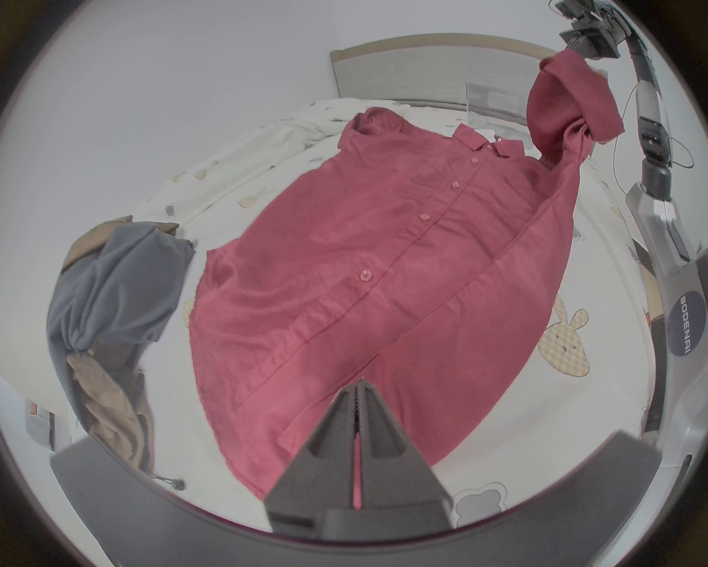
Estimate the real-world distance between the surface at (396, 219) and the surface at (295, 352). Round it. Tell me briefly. Taking depth into account, the surface at (396, 219) and the surface at (295, 352) are 7 in apart.
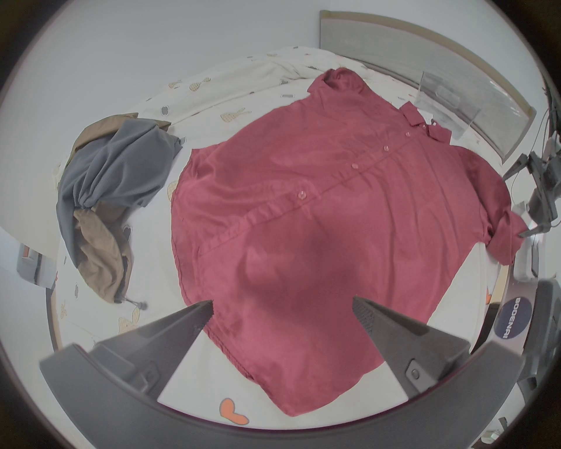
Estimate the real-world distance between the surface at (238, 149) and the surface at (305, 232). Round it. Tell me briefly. Taking depth into account, the surface at (238, 149) and the surface at (305, 232) are 7 in apart.
